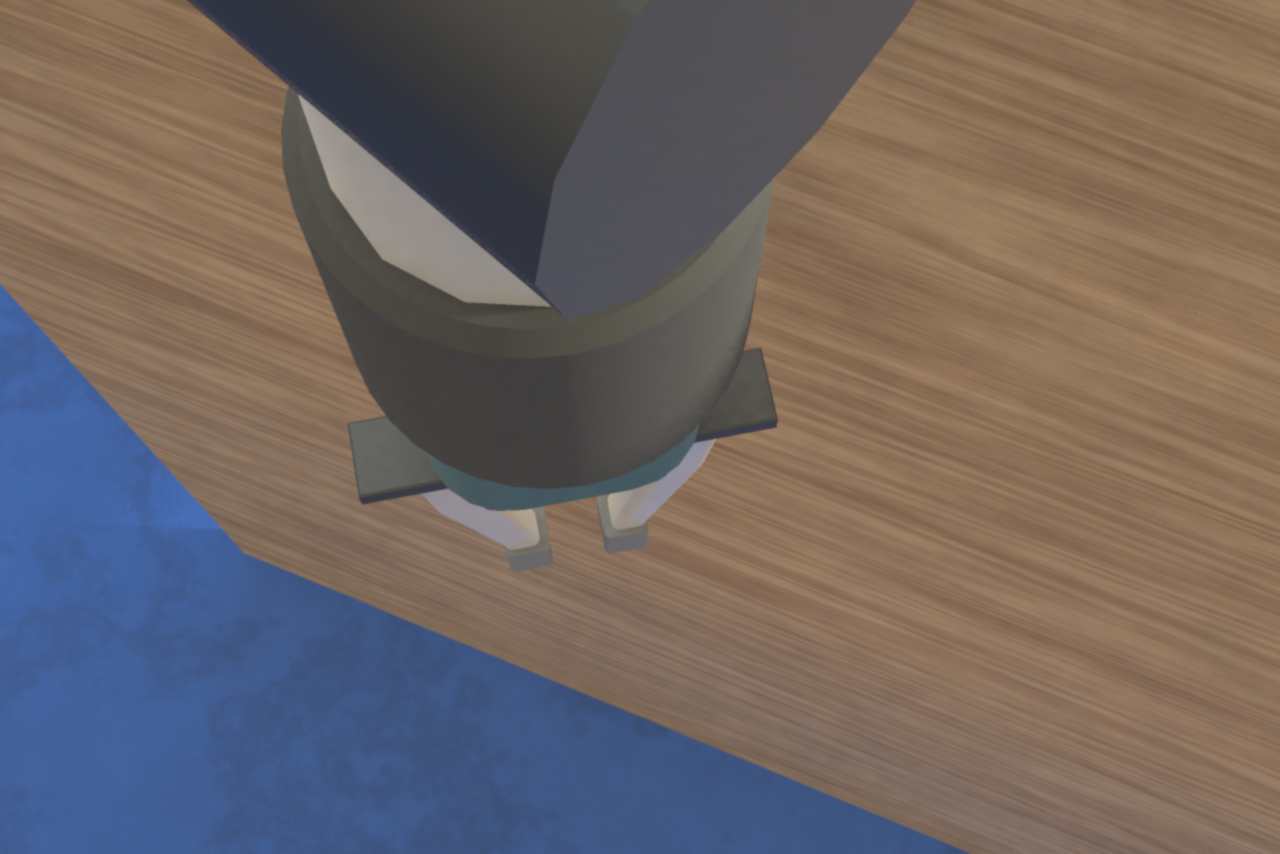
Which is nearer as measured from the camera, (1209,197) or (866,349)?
(1209,197)

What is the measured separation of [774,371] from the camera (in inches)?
22.85

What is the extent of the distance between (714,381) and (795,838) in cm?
114.6

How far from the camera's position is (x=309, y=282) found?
69.5cm

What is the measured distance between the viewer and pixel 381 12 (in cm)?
15.7

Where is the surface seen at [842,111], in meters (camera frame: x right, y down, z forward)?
(0.045, -0.071, 0.408)

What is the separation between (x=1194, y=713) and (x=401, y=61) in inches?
26.27

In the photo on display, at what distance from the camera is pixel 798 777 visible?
137.6 centimetres

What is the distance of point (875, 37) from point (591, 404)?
7.8cm

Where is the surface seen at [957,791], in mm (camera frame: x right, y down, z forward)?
(201, 231, 1156)

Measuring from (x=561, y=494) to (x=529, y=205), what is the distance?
0.204 metres

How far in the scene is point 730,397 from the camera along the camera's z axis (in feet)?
1.232

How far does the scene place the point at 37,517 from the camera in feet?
4.805

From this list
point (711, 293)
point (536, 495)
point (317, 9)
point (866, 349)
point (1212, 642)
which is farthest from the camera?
point (1212, 642)

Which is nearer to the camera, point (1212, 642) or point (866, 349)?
point (866, 349)

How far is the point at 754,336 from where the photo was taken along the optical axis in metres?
0.559

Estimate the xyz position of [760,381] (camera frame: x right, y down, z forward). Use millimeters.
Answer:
(25, -9, 377)

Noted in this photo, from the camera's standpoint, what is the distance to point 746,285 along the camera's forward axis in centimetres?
26.9

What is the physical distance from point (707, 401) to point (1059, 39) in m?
0.112

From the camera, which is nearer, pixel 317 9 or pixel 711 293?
pixel 317 9

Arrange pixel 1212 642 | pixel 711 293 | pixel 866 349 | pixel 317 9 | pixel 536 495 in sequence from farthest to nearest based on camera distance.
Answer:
1. pixel 1212 642
2. pixel 866 349
3. pixel 536 495
4. pixel 711 293
5. pixel 317 9

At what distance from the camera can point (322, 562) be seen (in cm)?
133.5

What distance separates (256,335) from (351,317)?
1.826 ft
